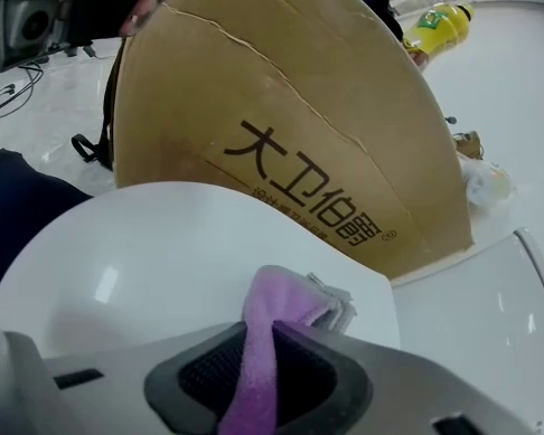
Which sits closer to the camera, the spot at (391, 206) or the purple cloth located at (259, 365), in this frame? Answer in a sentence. Of the spot at (391, 206) and the purple cloth located at (259, 365), the shallower in depth is the purple cloth located at (259, 365).
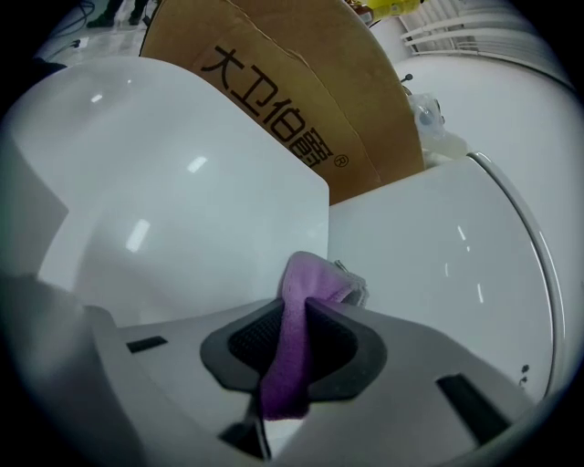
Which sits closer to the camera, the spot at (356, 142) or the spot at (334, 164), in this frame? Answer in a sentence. Of the spot at (356, 142) and the spot at (334, 164), the shallower in depth is the spot at (356, 142).
